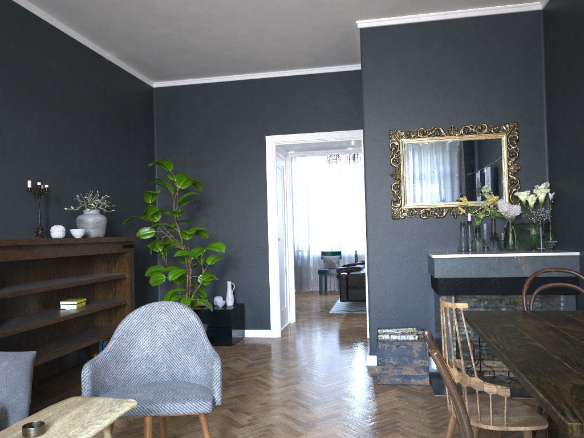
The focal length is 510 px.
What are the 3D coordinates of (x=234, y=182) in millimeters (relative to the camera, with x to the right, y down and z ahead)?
(-667, -517, 5830)

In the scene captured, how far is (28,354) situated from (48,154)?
2.08m

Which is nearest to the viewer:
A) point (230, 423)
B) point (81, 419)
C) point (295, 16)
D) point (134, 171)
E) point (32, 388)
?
point (81, 419)

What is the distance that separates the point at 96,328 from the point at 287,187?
3085 millimetres

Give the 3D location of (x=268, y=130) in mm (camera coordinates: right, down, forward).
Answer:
(-270, -1096, 5761)

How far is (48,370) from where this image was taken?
3.95 metres

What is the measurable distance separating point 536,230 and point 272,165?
2.90 m

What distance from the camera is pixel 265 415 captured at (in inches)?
127

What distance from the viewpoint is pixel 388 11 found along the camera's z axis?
4.24 m

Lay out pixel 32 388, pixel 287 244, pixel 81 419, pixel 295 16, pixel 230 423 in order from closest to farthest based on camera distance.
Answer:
pixel 81 419, pixel 230 423, pixel 32 388, pixel 295 16, pixel 287 244

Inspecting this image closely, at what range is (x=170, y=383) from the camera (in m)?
2.55

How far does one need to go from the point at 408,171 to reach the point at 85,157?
114 inches

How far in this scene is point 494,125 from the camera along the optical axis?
423 centimetres

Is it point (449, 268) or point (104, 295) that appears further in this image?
point (104, 295)

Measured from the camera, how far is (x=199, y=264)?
5.12 m

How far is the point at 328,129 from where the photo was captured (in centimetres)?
564

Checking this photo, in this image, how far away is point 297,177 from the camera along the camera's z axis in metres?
10.4

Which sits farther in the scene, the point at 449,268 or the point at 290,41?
the point at 290,41

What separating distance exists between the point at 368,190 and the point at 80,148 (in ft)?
8.53

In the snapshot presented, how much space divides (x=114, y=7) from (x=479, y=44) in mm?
3014

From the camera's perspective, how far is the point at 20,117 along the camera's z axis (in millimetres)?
3804

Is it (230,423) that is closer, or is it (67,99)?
(230,423)

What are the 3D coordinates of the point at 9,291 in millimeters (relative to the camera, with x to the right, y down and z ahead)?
(-1768, 402, 3170)
